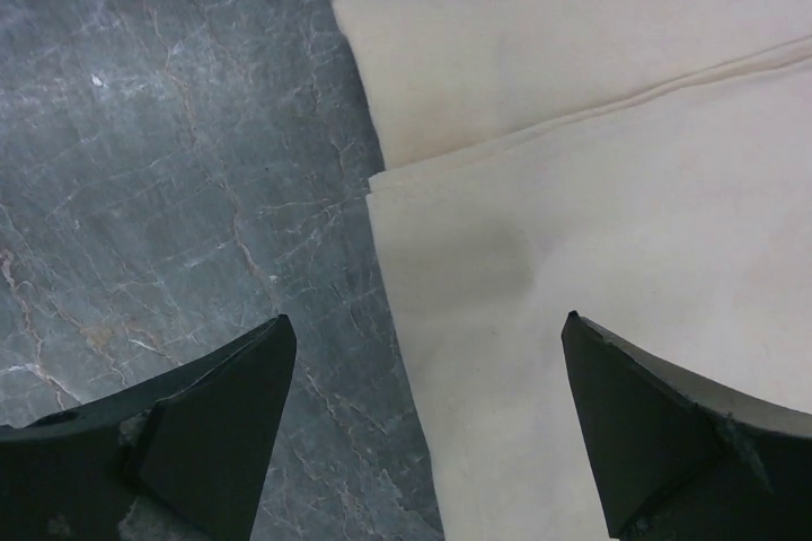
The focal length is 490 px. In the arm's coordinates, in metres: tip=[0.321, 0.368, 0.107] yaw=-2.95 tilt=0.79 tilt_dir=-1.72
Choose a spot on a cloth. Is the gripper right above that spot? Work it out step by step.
Cloth: at (696, 214)
Spot straight below the gripper: (368, 278)
Gap right in the image ~ 0.132 m
Gap up in the image ~ 0.031 m
Image right, in the arm's axes = (cos(yaw), sin(yaw)) = (cos(-2.95), sin(-2.95)) = (-0.982, -0.190)
Image up, in the arm's axes = (-sin(yaw), cos(yaw)) = (0.190, -0.982)
Move = gap right * image right + gap up * image up = 0.132 * (-0.982, -0.190) + 0.031 * (0.190, -0.982) = (-0.124, -0.056) m
New position = tip + move = (0.321, 0.368) + (-0.124, -0.056) = (0.197, 0.312) m
Distance to move = sqrt((-0.124)**2 + (-0.056)**2) = 0.136 m
Lined up (within 0.02 m)? 0.136 >= 0.02, so no
